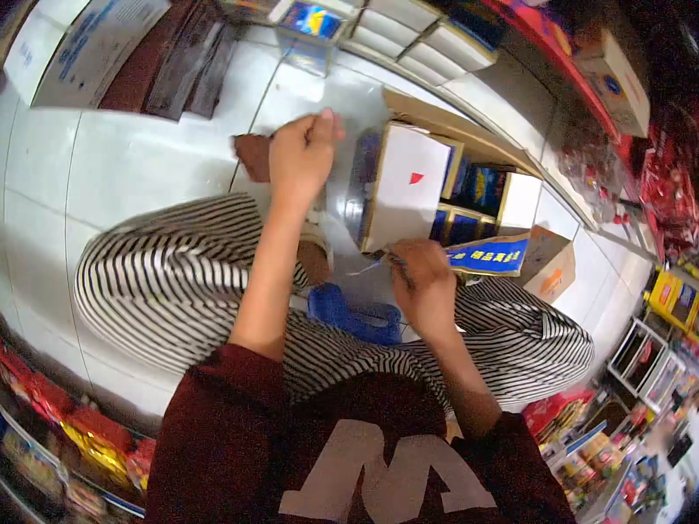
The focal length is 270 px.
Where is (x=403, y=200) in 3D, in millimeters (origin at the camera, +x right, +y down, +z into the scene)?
(75, -85, 360)

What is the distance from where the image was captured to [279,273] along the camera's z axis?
23.0 cm

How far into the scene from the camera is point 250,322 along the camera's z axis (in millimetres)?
235

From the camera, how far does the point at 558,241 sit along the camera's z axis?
561 millimetres

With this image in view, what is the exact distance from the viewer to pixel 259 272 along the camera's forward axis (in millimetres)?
230

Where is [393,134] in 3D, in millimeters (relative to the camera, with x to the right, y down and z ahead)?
(59, -170, 330)

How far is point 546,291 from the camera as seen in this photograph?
21.69 inches

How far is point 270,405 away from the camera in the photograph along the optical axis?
0.915 ft

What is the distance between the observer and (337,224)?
562 millimetres

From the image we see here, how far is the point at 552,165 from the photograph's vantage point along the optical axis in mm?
511

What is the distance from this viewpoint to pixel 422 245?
289 mm

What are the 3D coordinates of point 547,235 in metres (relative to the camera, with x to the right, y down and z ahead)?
(0.511, -0.068, 0.560)
